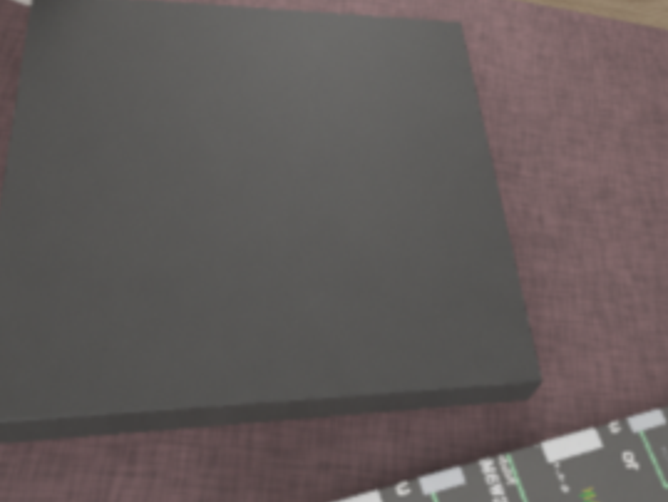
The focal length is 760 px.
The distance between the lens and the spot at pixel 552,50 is 530 mm.
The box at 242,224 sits 398 mm from the camera.
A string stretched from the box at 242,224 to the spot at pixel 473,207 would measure 122 mm.
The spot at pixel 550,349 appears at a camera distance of 401 mm.
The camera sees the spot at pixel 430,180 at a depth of 424 mm.
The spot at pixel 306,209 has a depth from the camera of 406 mm.
